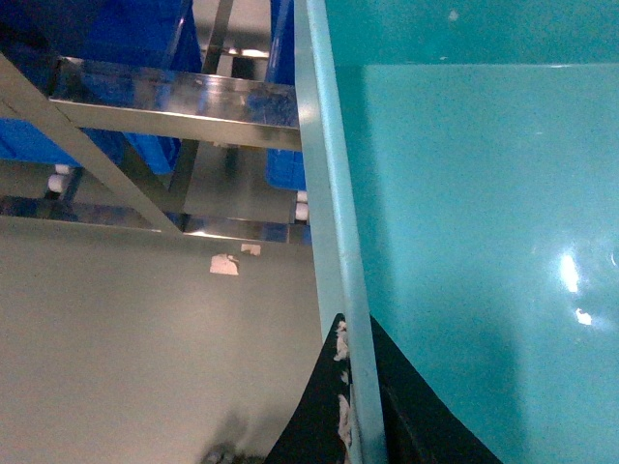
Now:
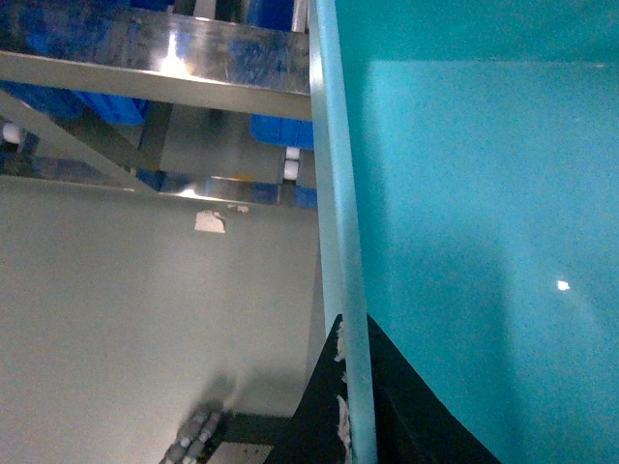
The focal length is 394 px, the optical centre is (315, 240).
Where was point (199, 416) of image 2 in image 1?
[213, 456]
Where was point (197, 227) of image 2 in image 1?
[213, 270]
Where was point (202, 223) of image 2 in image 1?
[217, 266]
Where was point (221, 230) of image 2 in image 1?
[235, 272]
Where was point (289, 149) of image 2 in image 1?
[300, 192]
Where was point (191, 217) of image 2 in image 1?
[207, 261]
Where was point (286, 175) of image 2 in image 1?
[297, 216]
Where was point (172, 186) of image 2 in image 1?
[194, 226]
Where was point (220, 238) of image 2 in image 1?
[233, 280]
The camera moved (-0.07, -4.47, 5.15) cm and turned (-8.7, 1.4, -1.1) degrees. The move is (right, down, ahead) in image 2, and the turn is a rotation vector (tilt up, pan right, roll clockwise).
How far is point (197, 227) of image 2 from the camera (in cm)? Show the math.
In image 1: (213, 270)
Lens distortion: small
Without the rotation = (213, 270) rotated by (8.7, -1.4, 1.1) degrees = (203, 208)
Disparity in y = 208 - 227 = -19 px
Pixels from centre = 208 - 240 = -32 px
Depth = (focal length * move down - pixels from centre * move ahead) / disparity = (394 * (-4.47) - (-32) * 5.15) / (-19) = (-1761.18 - (-164.8)) / (-19) = -1596.38 / (-19) = 84.0 cm
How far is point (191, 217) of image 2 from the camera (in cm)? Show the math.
In image 1: (207, 261)
Lens distortion: small
Without the rotation = (207, 261) rotated by (8.7, -1.4, 1.1) degrees = (196, 199)
Disparity in y = 199 - 217 = -18 px
Pixels from centre = 199 - 240 = -41 px
Depth = (focal length * move down - pixels from centre * move ahead) / disparity = (394 * (-4.47) - (-41) * 5.15) / (-18) = (-1761.18 - (-211.15)) / (-18) = -1550.03 / (-18) = 86.1 cm
